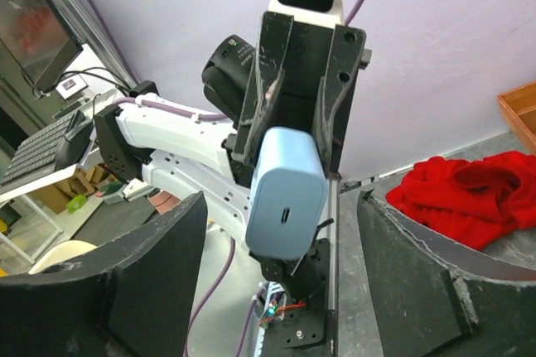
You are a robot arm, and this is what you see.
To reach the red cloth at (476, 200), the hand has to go right.
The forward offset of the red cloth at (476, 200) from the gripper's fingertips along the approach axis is 182 millimetres.
